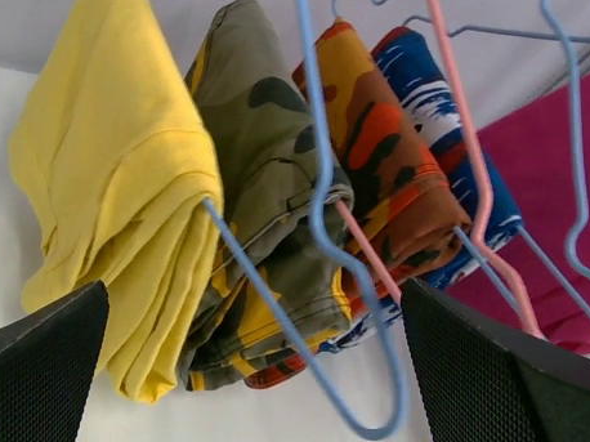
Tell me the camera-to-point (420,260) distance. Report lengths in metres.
About 0.37m.
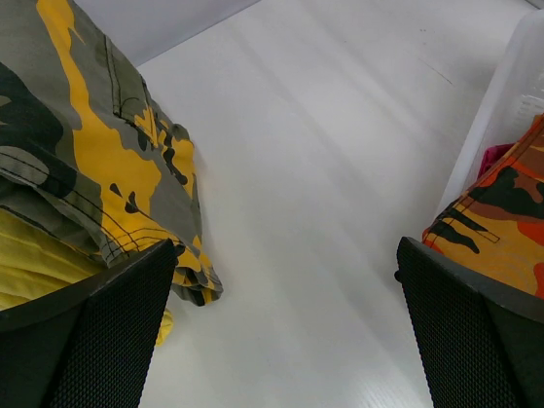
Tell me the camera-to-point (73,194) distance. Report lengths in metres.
About 0.21m.
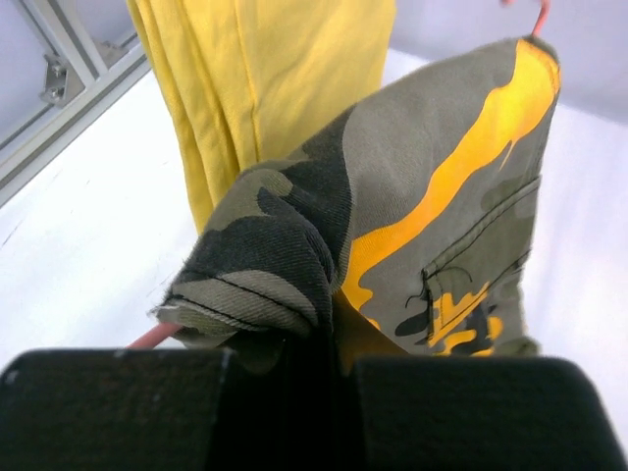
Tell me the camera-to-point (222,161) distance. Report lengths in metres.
About 0.22m.
